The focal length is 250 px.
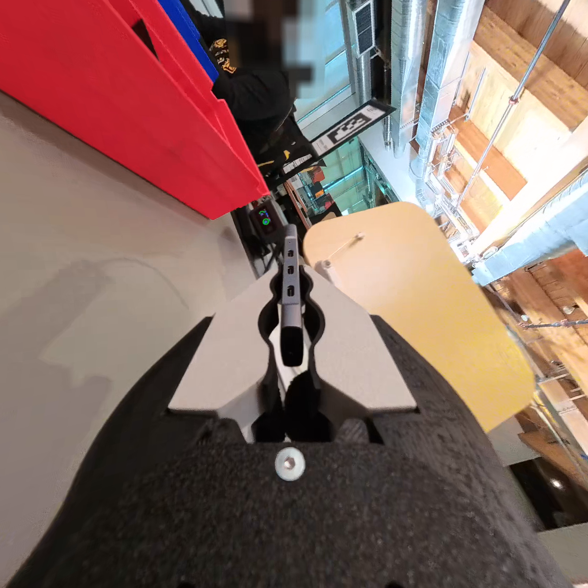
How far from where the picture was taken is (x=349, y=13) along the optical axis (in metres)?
3.862

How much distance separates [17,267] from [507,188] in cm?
483.8

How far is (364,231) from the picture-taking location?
15.08 inches

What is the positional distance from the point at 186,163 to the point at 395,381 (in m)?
0.309

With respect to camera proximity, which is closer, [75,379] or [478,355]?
[75,379]

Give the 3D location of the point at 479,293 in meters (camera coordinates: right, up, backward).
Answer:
(0.282, 0.001, -0.374)

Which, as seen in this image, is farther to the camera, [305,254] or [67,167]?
[305,254]

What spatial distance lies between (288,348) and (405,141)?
19.774ft

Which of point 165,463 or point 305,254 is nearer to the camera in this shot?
point 165,463

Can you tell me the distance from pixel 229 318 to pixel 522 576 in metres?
0.088

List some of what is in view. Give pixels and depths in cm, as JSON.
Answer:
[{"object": "grey USB hub", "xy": [291, 295], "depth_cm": 11.1}]

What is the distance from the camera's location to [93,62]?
174mm

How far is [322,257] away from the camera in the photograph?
35.6 cm

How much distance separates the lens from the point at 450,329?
1.135ft

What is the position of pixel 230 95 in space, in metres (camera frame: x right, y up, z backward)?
(-0.228, 0.711, -0.884)

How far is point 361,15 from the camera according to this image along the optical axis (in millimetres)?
3828

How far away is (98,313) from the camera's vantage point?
0.536 ft

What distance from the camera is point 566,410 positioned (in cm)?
395.9
